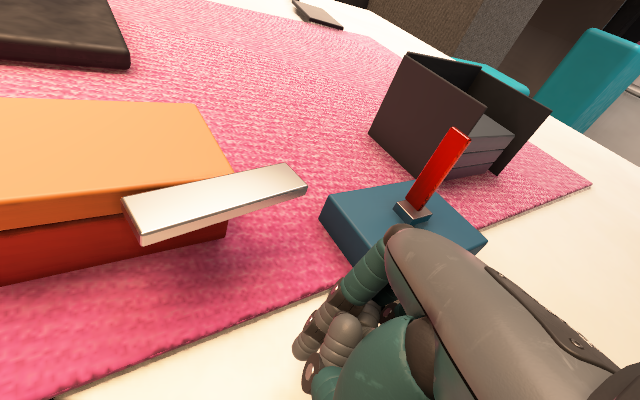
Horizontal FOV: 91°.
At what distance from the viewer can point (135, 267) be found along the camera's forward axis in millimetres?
210

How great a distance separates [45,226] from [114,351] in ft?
0.25

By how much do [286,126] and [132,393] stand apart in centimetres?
32.9

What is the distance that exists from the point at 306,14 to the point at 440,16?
1832 mm

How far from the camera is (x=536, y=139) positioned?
2.646 ft

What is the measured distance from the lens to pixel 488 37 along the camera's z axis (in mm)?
2355

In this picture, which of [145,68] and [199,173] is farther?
[145,68]

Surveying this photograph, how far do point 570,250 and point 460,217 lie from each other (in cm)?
23.1

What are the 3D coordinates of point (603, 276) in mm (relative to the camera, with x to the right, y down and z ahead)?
(370, 100, 408)

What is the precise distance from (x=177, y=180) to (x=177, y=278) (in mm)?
70

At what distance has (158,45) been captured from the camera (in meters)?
0.48

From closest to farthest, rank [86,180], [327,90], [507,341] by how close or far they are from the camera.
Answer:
[507,341] < [86,180] < [327,90]

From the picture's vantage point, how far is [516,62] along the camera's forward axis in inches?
143.58

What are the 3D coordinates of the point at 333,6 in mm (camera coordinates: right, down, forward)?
(60, -856, 1384)

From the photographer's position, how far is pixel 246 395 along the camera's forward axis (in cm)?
18.3

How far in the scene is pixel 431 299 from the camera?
93 mm

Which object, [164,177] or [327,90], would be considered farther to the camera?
[327,90]

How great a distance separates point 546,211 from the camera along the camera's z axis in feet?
1.64

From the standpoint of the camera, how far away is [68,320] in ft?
0.57

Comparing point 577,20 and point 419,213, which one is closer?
point 419,213

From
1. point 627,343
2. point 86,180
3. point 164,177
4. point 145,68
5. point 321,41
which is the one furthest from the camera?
point 321,41

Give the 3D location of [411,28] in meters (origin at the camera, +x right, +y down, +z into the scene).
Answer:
(0.738, -1.383, 2.522)

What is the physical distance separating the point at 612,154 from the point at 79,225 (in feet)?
4.27
